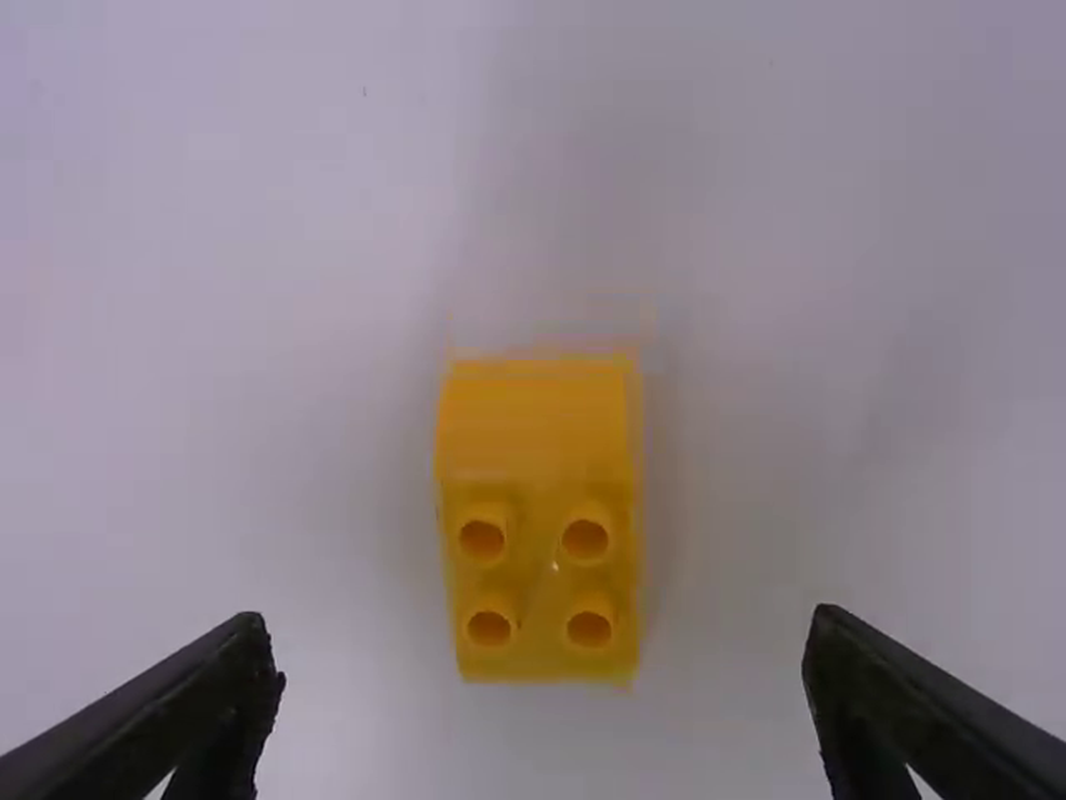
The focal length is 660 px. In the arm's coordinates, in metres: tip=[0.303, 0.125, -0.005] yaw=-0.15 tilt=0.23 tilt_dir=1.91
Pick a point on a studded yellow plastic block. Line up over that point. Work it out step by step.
Studded yellow plastic block: at (542, 450)
Going straight down, the gripper lands at: (545, 615)
Offset right in the picture ≈ -0.001 m
Offset up in the picture ≈ 0.027 m
Picture right, in the arm's axes = (cos(yaw), sin(yaw)) = (cos(-0.15), sin(-0.15)) = (0.989, -0.149)
Picture up, in the arm's axes = (-sin(yaw), cos(yaw)) = (0.149, 0.989)
Move = offset right · picture right + offset up · picture up = -0.001 · (0.989, -0.149) + 0.027 · (0.149, 0.989) = (0.003, 0.027) m
Goal = tip + move = (0.303, 0.125) + (0.003, 0.027) = (0.306, 0.152) m
Length of the move = √(0.003² + 0.027²) = 0.027 m
Already lined up (within 0.02 m)? 0.027 ≥ 0.02, so no
